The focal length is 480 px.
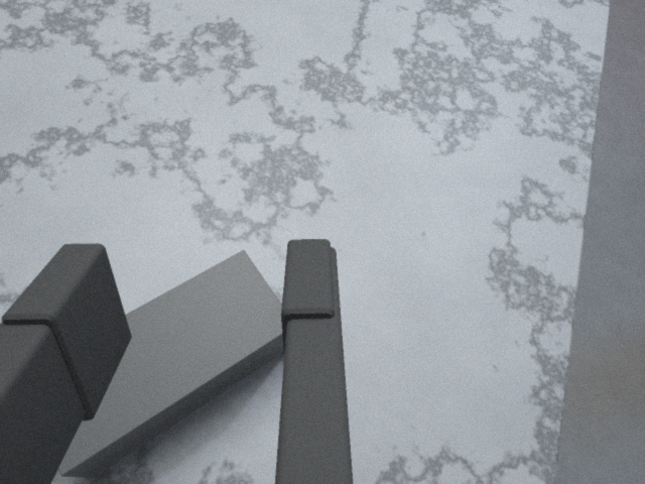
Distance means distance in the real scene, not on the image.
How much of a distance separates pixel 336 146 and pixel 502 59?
16.0 centimetres

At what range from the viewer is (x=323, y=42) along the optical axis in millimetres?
342

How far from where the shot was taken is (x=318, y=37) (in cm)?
34.4

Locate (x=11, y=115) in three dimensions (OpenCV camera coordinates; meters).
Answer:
(-0.183, -0.075, 0.280)

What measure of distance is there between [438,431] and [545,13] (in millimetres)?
348

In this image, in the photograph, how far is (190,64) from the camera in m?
0.317

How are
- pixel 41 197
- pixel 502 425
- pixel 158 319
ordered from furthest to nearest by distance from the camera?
1. pixel 41 197
2. pixel 502 425
3. pixel 158 319

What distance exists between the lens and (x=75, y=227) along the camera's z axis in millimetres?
253

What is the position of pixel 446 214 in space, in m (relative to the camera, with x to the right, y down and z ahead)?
(0.075, -0.017, 0.288)

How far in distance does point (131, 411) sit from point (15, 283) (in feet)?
0.348

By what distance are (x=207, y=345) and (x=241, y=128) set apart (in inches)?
6.00

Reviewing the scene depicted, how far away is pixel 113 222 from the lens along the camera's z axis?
0.258 metres

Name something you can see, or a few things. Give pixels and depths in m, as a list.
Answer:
- block (180, 360): 0.192 m

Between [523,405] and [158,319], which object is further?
[523,405]

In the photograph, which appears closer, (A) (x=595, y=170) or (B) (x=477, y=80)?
(B) (x=477, y=80)

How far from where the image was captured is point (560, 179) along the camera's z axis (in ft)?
1.024

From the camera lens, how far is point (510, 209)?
0.971 ft

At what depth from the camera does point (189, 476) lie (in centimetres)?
20.7
